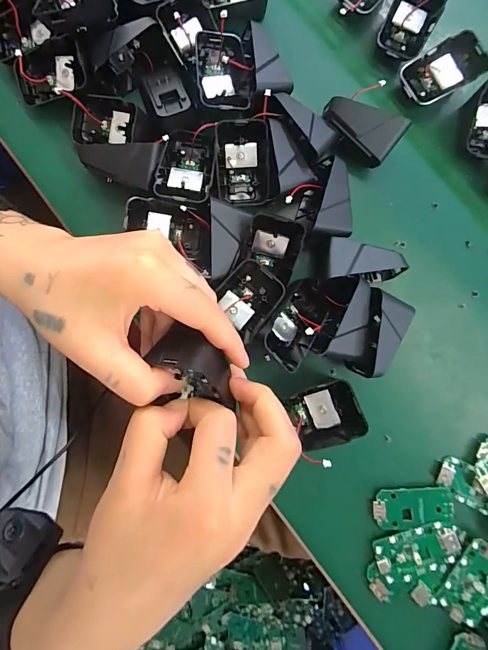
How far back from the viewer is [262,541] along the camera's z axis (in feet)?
1.56

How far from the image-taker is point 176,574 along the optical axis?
0.19 meters

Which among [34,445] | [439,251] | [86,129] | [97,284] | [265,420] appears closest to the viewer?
[97,284]

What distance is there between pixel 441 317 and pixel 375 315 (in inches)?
3.06

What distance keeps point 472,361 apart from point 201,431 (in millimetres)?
262

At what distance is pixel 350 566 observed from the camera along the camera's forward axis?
34.6 cm

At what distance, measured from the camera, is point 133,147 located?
0.26 m

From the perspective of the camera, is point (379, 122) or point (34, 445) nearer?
point (379, 122)

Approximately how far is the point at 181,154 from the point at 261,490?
0.832 ft

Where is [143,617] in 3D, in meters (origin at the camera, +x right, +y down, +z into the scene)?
(-0.048, 0.130, 0.204)

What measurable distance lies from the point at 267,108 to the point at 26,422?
1.212ft

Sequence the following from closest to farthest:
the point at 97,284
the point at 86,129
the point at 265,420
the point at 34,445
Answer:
the point at 97,284 < the point at 265,420 < the point at 86,129 < the point at 34,445

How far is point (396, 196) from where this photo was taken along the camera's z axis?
0.32 metres

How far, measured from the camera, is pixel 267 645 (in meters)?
0.69

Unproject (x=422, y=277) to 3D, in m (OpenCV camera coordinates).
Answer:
(0.158, -0.049, 0.334)

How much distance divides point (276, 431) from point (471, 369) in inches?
8.93

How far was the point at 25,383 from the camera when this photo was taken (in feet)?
1.21

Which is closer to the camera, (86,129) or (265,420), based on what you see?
(265,420)

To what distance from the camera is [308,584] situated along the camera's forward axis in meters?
0.67

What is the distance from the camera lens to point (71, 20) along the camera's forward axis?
0.774ft

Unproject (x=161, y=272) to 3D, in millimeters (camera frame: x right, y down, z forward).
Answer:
(-42, -29, 179)

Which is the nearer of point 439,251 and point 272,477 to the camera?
point 272,477

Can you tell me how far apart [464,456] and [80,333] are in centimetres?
32.5
